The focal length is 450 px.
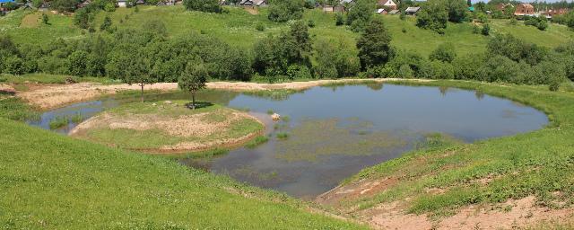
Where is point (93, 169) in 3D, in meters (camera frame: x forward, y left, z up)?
(24.38, 10.36, -2.91)

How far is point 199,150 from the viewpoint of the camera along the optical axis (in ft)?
139

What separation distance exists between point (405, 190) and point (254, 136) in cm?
2218

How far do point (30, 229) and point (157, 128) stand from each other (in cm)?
3230

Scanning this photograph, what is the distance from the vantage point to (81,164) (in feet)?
81.5

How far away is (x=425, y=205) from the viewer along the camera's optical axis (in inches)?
927

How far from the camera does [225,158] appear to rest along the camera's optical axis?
40406mm

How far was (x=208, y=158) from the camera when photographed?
40.4 metres

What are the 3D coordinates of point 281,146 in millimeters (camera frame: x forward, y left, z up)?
(43438, 557, -3042)

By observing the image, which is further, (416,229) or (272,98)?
(272,98)

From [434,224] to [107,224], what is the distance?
14.2 meters

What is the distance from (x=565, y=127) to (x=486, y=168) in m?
21.5

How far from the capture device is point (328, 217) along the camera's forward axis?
21156 mm

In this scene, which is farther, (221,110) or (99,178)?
(221,110)

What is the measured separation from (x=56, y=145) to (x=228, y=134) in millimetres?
19649

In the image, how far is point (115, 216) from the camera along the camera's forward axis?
16.6 metres

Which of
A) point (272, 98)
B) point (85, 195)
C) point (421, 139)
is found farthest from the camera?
point (272, 98)

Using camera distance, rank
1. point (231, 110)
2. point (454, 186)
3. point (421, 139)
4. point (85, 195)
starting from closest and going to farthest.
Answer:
point (85, 195)
point (454, 186)
point (421, 139)
point (231, 110)

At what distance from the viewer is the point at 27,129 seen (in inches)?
1236

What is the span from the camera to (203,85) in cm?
5431

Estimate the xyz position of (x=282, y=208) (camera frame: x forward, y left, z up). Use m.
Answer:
(21.84, 0.19, -4.50)

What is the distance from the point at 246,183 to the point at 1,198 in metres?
16.5

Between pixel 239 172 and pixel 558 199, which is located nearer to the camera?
pixel 558 199
